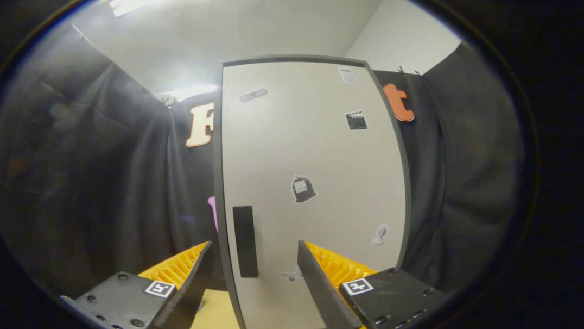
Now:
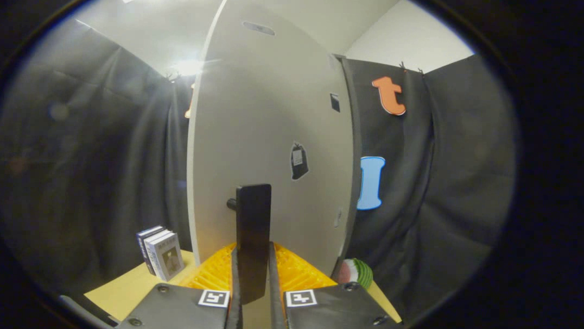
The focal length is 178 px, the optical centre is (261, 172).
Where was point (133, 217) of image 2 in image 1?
[139, 254]
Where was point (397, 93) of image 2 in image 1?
[403, 99]
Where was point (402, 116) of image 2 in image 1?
[412, 122]
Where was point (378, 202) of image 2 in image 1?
hidden
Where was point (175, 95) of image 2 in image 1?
[173, 122]
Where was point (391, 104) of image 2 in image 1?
[400, 111]
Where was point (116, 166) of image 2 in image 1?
[115, 198]
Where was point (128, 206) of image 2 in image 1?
[132, 242]
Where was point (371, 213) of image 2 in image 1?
hidden
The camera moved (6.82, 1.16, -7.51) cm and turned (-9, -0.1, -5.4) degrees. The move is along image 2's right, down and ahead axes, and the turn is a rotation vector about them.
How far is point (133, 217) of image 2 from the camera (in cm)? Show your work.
Same point in image 1: (139, 254)
Lens distortion: too large to triangulate
Depth by eye ≈ 67.3 cm
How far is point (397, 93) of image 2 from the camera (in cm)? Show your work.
Same point in image 1: (403, 99)
Lens distortion: too large to triangulate
Depth by eye ≈ 68.3 cm
